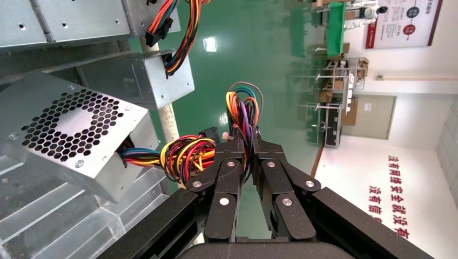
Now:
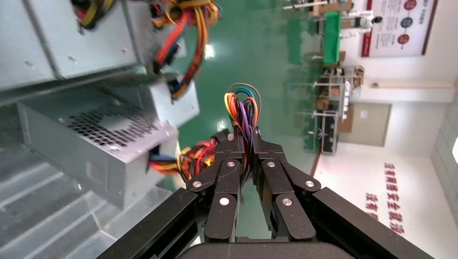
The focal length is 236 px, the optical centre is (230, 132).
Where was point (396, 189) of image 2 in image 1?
[399, 182]
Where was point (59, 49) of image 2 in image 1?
[51, 15]
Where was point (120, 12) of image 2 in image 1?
out of view
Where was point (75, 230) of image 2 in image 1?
[75, 205]
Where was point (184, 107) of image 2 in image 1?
[179, 83]
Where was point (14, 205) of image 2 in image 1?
[16, 177]
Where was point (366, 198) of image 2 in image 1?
[370, 191]
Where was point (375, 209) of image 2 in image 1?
[378, 201]
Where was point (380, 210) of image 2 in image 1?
[383, 202]
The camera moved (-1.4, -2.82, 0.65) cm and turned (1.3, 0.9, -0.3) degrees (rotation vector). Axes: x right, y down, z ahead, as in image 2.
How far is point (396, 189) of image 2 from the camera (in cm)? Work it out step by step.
Match in image 1: (399, 182)
Lens distortion: small
Corrected for the turn = (399, 182) rotated by (-1.3, -0.9, 0.3) degrees = (394, 188)
Disparity in x = 394 - 396 = -2 px, too small to triangulate
Depth by eye ≈ 505.6 cm
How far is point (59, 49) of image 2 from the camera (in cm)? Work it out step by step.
Match in image 1: (51, 15)
Lens distortion: small
Corrected for the turn = (51, 15) rotated by (-1.3, -0.9, 0.3) degrees = (48, 19)
Disparity in y = 19 - 49 = -30 px
Pixels from centre = 19 - 132 = -113 px
Depth = (focal length * move down - pixels from centre * move ahead) / disparity = (236 * (-2.82) - (-113) * 0.65) / (-30) = (-665.52 - (-73.45)) / (-30) = -592.07 / (-30) = 19.7 cm
